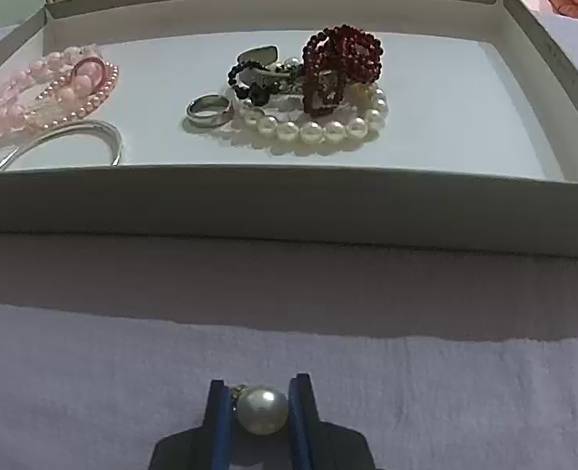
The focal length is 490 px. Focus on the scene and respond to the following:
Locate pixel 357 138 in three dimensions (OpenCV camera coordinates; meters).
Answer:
(0.028, -0.039, 0.194)

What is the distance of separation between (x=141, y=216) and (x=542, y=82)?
19.6 cm

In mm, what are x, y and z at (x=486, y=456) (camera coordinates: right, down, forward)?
(51, 55, 108)

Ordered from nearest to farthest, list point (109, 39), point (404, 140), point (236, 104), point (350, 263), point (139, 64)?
1. point (350, 263)
2. point (404, 140)
3. point (236, 104)
4. point (139, 64)
5. point (109, 39)

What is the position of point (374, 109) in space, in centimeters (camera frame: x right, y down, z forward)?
(3.6, -5.4, 20.1)

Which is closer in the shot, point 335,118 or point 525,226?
point 525,226

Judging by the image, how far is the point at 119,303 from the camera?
0.488 ft

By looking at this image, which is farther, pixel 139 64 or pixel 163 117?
pixel 139 64

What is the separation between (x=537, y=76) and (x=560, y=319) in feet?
0.462

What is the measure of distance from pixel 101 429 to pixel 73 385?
18 millimetres

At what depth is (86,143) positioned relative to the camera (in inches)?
8.44

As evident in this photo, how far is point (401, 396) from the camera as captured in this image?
122mm

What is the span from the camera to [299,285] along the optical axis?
5.89 inches

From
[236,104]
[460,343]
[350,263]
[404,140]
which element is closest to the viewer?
[460,343]

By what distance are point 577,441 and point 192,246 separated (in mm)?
135

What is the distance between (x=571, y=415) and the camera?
0.113 metres

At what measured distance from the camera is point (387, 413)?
0.391ft

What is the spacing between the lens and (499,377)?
4.86 inches

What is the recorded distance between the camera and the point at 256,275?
0.503ft

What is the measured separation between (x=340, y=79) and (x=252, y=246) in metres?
0.088

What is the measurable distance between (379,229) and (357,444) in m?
0.076

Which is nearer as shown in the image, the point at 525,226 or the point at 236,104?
the point at 525,226

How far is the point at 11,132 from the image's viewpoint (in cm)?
23.1
